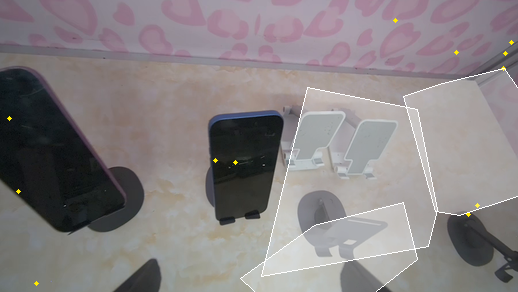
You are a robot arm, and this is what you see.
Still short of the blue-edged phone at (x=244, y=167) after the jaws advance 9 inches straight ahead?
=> no
